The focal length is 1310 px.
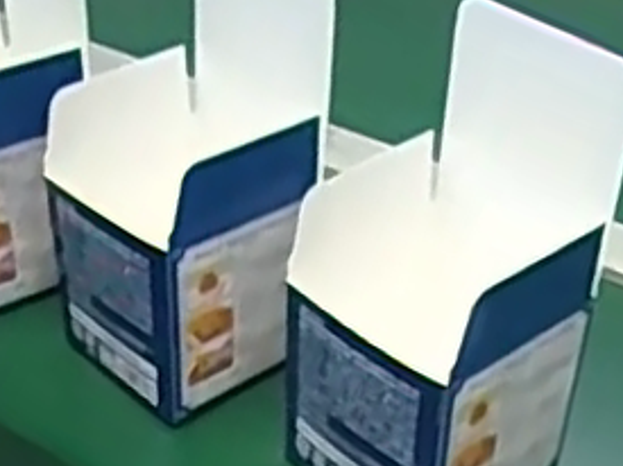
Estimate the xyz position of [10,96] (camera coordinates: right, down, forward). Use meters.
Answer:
(-0.130, -0.059, 0.560)

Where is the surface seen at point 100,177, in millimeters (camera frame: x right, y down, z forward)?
(-91, -24, 559)

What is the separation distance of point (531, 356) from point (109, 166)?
0.200m

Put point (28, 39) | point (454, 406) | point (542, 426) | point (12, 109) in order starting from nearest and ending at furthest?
point (454, 406) < point (542, 426) < point (12, 109) < point (28, 39)

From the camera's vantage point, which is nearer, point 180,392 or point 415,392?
point 415,392

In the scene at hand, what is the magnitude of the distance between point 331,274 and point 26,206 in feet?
0.569

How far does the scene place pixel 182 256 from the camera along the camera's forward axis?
50.8cm

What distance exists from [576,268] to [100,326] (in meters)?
0.210

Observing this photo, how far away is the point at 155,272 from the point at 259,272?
0.151 feet

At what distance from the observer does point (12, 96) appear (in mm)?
560

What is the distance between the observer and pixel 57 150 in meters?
0.541

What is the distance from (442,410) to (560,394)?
0.228ft

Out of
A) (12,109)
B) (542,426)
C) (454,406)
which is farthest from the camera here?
(12,109)

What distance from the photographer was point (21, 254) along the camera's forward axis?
597 millimetres

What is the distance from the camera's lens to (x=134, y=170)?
569mm

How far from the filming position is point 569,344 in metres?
0.491

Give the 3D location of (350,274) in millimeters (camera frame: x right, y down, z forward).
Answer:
(14, 15, 480)

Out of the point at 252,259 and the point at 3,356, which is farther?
the point at 3,356

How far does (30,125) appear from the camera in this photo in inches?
22.36

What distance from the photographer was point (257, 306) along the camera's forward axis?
549mm

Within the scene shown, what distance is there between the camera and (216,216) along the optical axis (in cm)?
51.2

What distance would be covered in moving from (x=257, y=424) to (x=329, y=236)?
0.372 feet

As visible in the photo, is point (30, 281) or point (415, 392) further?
point (30, 281)
